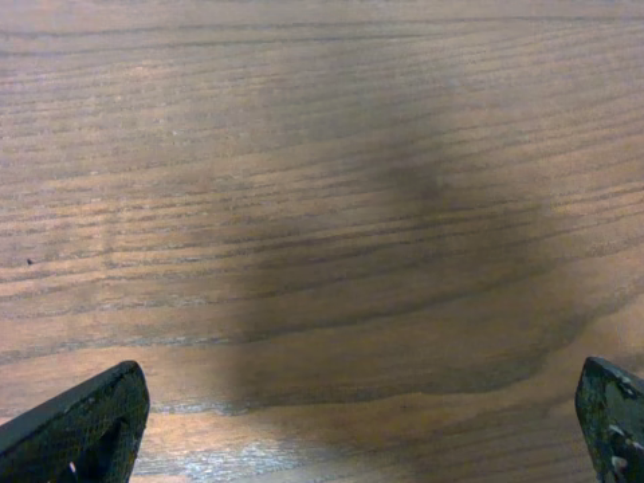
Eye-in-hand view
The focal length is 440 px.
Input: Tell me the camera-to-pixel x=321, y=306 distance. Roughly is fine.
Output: 7 inches
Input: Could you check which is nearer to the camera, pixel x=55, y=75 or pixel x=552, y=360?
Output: pixel x=552, y=360
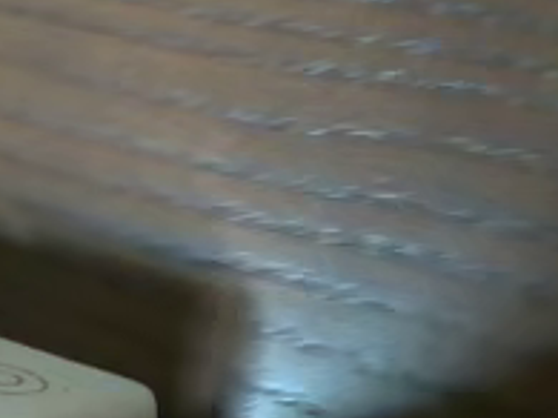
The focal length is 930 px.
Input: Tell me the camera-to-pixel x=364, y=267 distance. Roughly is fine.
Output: 4 inches
